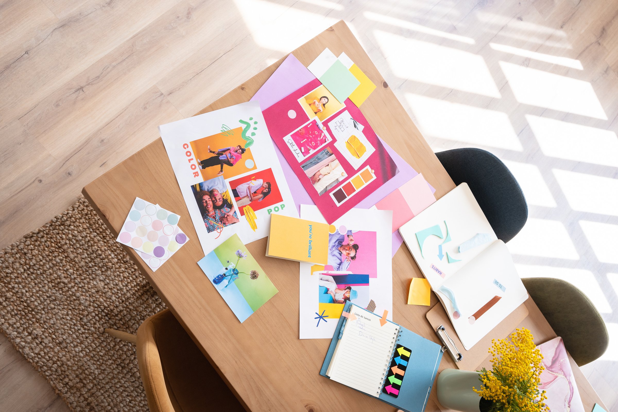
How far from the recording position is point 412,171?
1.17 m

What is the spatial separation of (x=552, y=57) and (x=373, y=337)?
7.07ft

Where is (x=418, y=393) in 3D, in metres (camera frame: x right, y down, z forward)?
(0.29, 0.50, 1.03)

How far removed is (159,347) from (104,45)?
1.41 m

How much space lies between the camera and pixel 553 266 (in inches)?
80.5

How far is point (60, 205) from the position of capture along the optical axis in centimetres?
162

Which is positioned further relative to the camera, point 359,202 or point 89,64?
point 89,64

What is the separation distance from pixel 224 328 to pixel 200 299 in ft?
0.31

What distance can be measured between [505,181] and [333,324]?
2.30 ft

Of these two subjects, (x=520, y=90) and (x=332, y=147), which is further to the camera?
(x=520, y=90)

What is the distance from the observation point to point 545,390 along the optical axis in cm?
112

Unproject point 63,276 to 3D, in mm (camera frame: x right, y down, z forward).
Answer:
(-992, 283, 1555)

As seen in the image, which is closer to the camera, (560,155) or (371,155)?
(371,155)

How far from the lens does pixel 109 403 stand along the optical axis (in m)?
1.52

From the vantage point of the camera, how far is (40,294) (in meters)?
1.53

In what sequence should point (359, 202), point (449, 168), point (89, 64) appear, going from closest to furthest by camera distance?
point (359, 202) → point (449, 168) → point (89, 64)

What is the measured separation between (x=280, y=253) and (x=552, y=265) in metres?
1.74

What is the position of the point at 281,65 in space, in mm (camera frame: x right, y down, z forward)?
(-79, -404, 1104)

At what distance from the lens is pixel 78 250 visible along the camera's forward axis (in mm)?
1584

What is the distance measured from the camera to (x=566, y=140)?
7.22ft

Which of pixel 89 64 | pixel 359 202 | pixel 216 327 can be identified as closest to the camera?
pixel 216 327

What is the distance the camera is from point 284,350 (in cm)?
97

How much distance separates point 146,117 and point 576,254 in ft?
7.54
